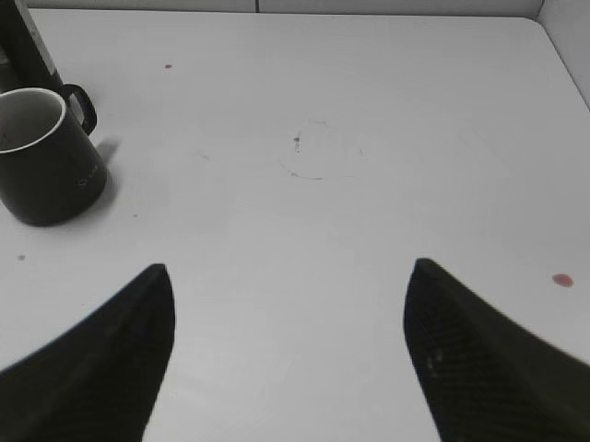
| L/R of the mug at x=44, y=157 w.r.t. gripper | Left. |
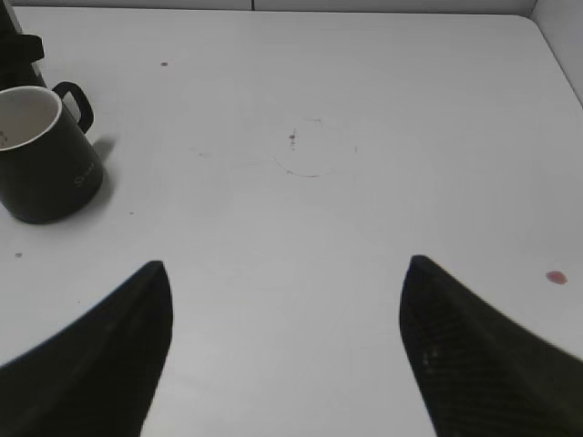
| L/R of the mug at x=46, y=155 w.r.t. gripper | Left. |
